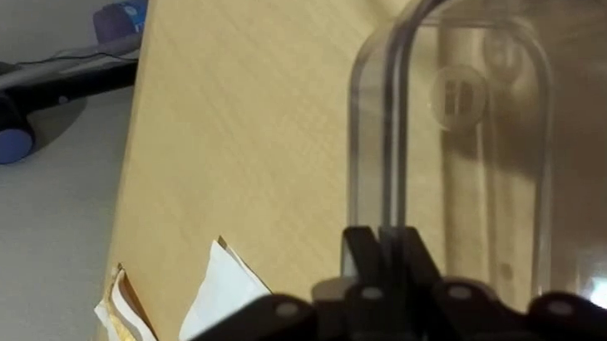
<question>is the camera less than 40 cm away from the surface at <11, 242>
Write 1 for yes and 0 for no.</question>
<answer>0</answer>
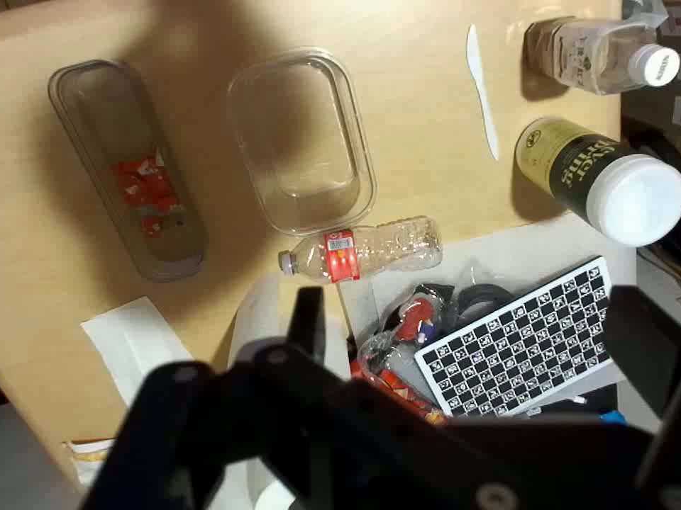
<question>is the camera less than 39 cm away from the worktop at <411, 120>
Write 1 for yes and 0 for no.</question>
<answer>0</answer>
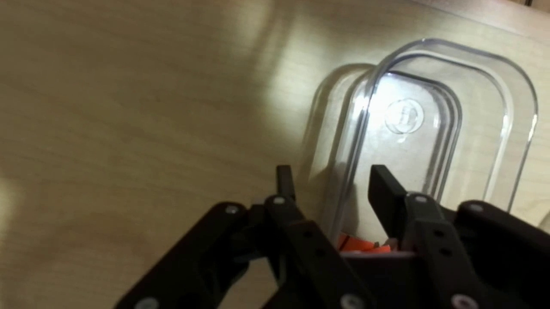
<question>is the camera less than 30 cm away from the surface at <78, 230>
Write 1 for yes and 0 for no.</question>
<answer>1</answer>
